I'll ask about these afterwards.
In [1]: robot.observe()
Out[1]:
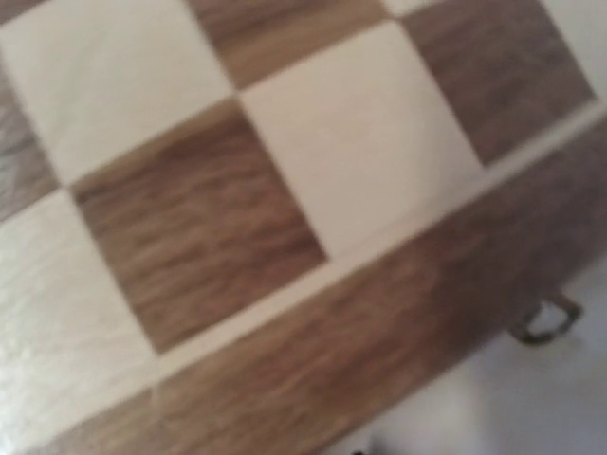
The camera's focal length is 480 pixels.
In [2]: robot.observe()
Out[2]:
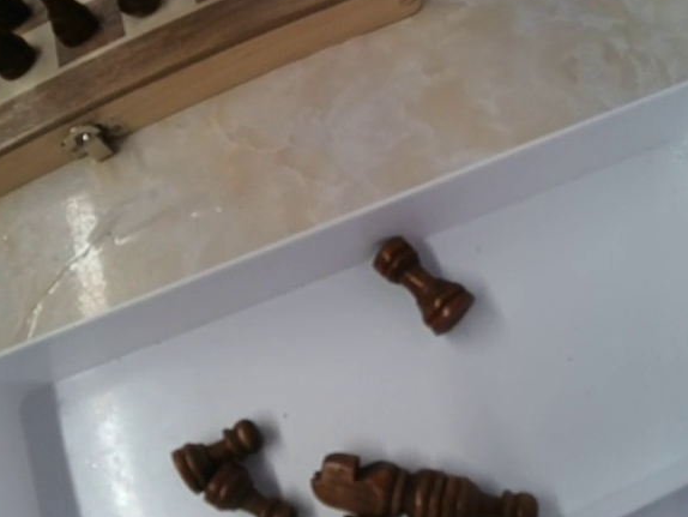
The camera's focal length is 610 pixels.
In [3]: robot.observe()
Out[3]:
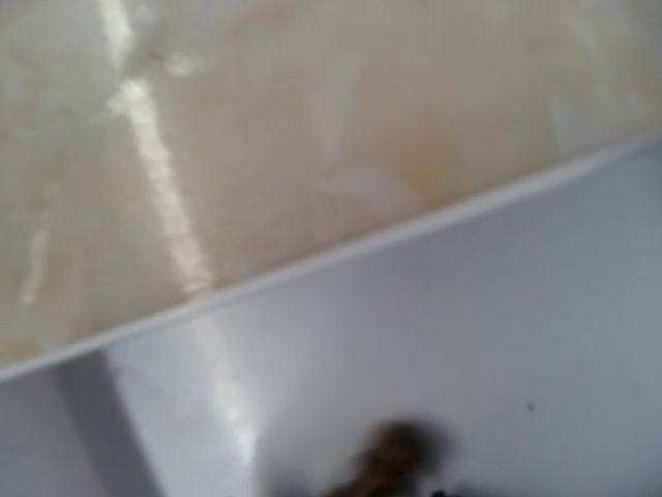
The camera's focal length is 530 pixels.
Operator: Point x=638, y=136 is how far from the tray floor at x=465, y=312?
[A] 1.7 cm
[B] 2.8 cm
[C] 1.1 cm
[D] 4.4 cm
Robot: D
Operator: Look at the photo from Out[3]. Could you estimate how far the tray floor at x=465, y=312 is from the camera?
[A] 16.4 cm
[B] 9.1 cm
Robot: B
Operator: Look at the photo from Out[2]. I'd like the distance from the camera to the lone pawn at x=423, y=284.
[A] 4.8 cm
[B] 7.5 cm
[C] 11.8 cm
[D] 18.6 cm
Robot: D
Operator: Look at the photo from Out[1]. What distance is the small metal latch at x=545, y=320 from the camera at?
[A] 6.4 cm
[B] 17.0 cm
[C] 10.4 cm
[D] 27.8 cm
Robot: C
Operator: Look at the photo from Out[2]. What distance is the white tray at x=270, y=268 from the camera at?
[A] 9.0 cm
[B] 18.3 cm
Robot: B
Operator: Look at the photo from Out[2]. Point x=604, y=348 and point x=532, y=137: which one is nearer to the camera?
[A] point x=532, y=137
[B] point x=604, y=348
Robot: B
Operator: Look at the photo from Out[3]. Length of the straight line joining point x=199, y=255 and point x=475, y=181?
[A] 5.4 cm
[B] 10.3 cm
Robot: A
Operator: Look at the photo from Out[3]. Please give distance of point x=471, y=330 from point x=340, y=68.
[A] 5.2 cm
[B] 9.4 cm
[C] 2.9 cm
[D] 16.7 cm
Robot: A
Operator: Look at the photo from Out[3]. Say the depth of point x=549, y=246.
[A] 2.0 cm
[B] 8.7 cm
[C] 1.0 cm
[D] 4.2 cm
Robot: B
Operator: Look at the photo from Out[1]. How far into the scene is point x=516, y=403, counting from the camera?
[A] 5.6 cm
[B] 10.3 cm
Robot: B
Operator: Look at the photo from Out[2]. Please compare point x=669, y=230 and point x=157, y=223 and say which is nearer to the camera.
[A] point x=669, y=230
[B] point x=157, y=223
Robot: A
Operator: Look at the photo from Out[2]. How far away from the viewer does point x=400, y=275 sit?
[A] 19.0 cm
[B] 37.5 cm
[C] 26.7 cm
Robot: A
